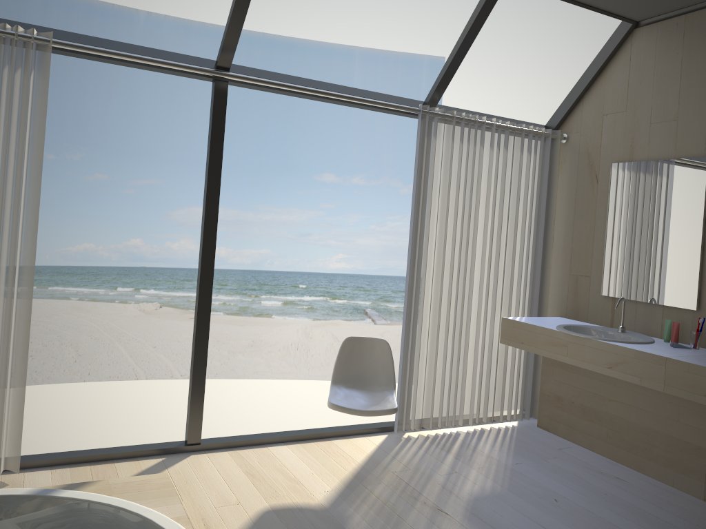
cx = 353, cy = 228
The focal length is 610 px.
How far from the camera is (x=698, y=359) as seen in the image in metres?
3.02

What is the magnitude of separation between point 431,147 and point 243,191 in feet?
33.7

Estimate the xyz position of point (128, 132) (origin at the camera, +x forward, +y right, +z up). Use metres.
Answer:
(12.83, -4.72, 2.01)

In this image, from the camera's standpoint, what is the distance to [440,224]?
397 centimetres

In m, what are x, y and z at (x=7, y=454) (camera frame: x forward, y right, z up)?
(2.88, -1.63, -1.07)

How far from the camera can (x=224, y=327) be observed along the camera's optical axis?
13671 millimetres

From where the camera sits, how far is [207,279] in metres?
3.37

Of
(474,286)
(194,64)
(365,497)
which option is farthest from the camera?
(474,286)

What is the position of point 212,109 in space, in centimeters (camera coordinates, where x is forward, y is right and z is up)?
(335, -77, 65)

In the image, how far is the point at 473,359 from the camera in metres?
4.09

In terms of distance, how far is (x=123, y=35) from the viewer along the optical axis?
12.7 meters

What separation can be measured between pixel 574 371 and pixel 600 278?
638 mm

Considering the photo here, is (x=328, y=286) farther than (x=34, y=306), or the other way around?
(x=328, y=286)

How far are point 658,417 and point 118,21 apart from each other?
12529mm

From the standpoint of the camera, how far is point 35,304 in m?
12.1

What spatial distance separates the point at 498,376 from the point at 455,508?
58.0 inches

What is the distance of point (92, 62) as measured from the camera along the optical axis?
40.9 feet

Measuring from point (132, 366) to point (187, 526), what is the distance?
11608mm

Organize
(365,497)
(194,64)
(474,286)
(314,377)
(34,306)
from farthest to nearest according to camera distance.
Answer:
1. (314,377)
2. (34,306)
3. (474,286)
4. (194,64)
5. (365,497)

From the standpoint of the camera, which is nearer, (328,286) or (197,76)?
(197,76)

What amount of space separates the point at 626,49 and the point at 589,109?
451mm

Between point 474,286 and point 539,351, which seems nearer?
point 539,351

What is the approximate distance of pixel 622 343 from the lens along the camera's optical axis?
3358mm
